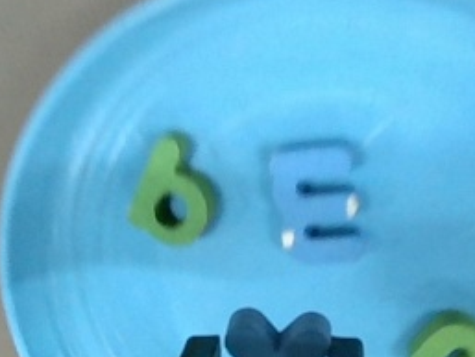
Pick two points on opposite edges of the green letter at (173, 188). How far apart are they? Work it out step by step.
Actual size ≈ 2.3 cm
Endpoints: (143, 176), (215, 205)
Size in the image = √((215 - 143)² + (205 - 176)²) = 78 px
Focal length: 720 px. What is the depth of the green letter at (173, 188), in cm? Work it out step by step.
Depth = focal length × actual size / size in the image = 720 × 2.3 / 78 = 21.2 cm
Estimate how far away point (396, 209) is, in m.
0.215
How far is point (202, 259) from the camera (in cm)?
22.9
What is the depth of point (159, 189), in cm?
21.6
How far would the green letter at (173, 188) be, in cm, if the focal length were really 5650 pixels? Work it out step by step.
Depth = focal length × actual size / size in the image = 5650 × 2.3 / 78 = 166.6 cm
